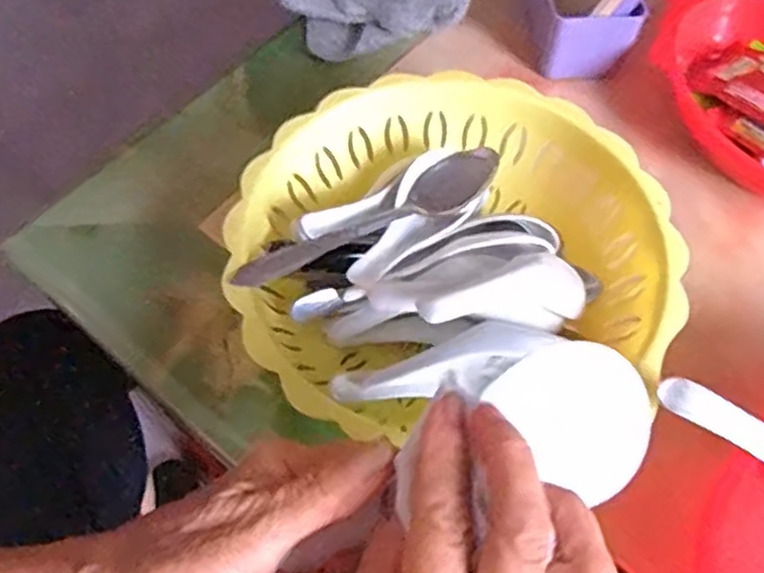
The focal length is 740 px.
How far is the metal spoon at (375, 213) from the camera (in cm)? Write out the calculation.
Edges: (234, 273), (496, 173)
Physical size parallel to the image plane ≈ 16.4 cm
Apparent size = sqrt((496 - 234)^2 + (273 - 173)^2) = 280 px
Distance from the camera = focal length * physical size / apparent size = 740 * 16.4 / 280 = 43.3 cm
